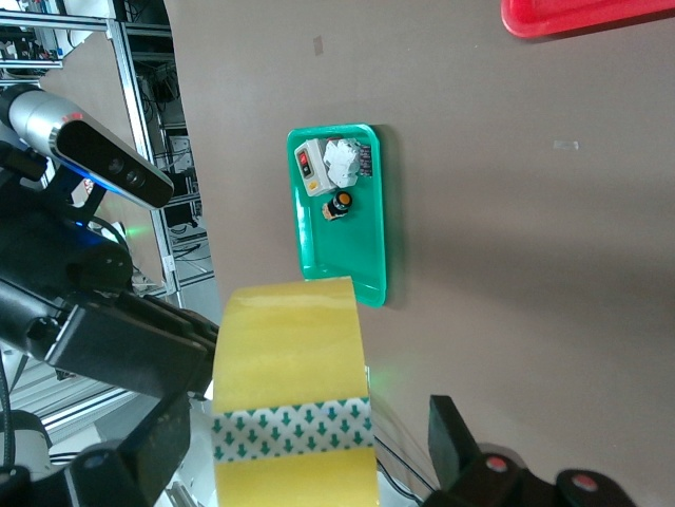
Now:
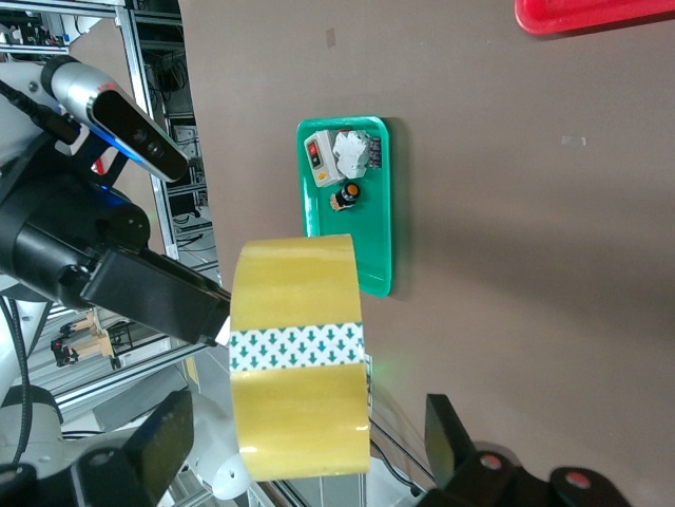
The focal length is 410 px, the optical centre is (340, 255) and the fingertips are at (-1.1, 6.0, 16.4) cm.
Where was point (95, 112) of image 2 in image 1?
[60, 146]
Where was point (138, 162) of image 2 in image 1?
[117, 193]
